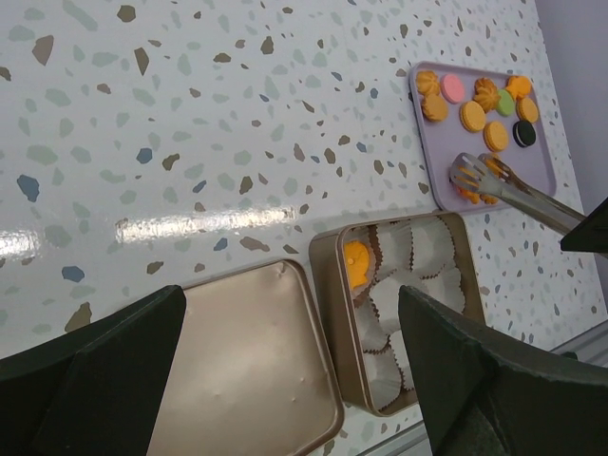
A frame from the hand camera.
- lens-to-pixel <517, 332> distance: 0.544 meters
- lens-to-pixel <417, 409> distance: 0.431 meters
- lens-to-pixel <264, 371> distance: 0.347 meters
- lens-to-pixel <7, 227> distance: 0.270 meters
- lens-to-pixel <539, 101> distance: 0.679 meters
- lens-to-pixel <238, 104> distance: 0.377 meters
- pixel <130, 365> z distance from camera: 0.102 meters
